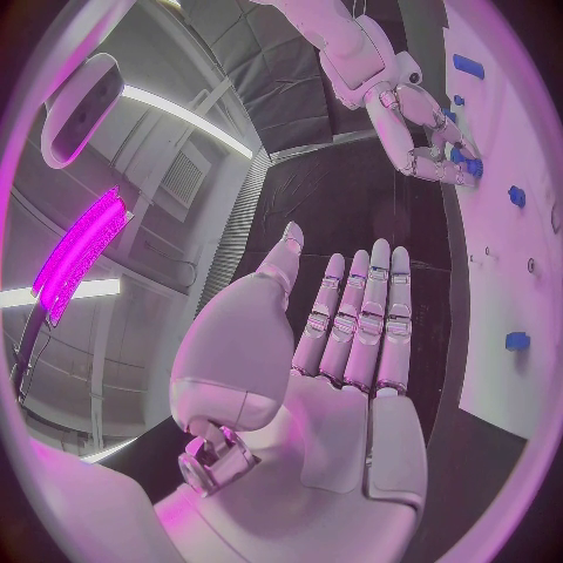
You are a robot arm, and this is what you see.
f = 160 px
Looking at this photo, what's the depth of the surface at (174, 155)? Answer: It's about 54 inches away.
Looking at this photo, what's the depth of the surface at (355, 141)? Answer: It's about 34 inches away.
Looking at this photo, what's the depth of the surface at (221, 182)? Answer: It's about 76 inches away.
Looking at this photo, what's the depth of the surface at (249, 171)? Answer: It's about 63 inches away.
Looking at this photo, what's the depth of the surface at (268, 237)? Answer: It's about 43 inches away.
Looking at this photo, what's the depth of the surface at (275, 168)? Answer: It's about 50 inches away.
